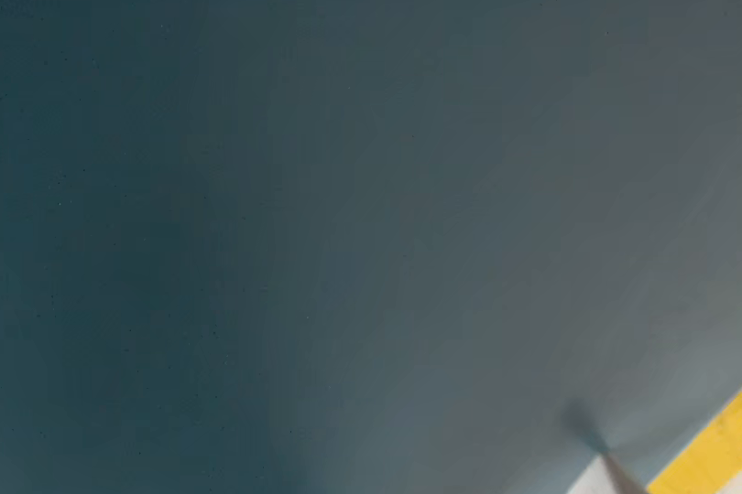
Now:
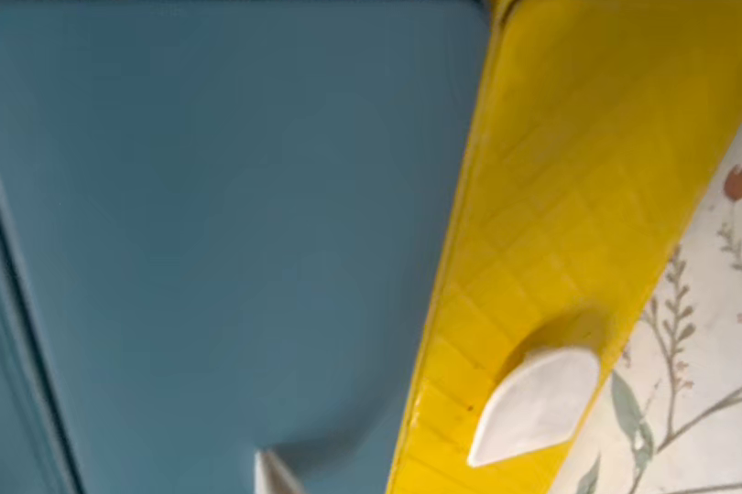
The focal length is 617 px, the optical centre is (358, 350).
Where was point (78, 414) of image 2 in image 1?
moved
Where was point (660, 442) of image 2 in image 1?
out of view
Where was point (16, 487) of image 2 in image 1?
moved
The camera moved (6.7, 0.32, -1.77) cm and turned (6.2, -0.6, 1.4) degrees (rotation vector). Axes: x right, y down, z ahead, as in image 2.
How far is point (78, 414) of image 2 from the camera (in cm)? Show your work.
In image 1: it moved, so can't triangulate
Depth by eye ≈ 10.4 cm
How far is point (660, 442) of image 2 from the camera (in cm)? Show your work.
In image 1: out of view, so can't triangulate
Depth by eye ≈ 17.9 cm
